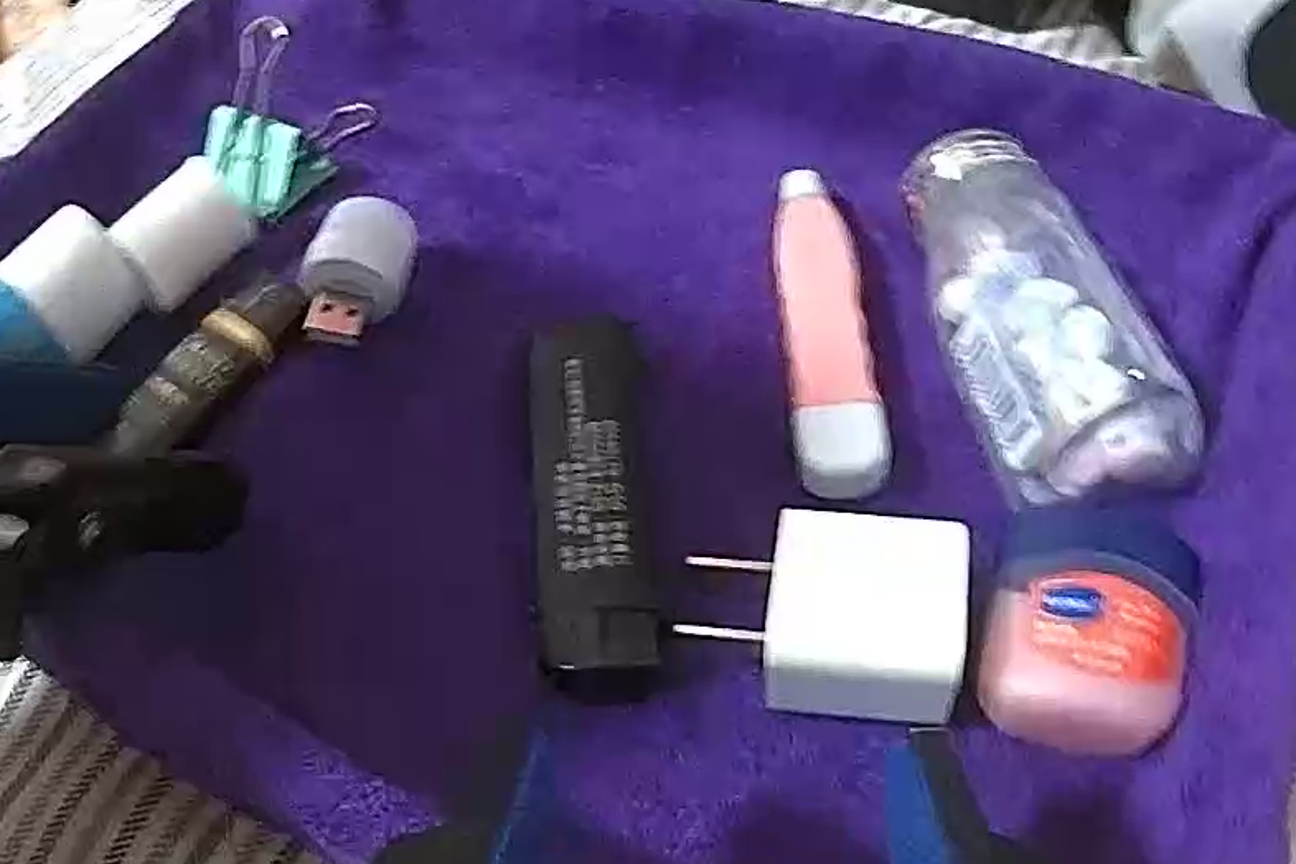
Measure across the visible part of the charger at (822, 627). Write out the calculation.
Physical span ≈ 3.0 cm
Opposite edges: (814, 713), (833, 513)
Span in the image = √((833 − 814)² + (713 − 513)²) = 201 px
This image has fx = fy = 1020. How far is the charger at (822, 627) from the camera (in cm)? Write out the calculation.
Distance = focal length × physical span / span in the image = 1020 × 3.0 / 201 = 15.2 cm
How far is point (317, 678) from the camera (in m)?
0.169
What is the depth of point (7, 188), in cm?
22.7
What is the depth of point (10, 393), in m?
0.177
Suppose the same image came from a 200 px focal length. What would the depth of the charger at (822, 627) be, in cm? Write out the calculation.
Distance = focal length × physical span / span in the image = 200 × 3.0 / 201 = 3.0 cm
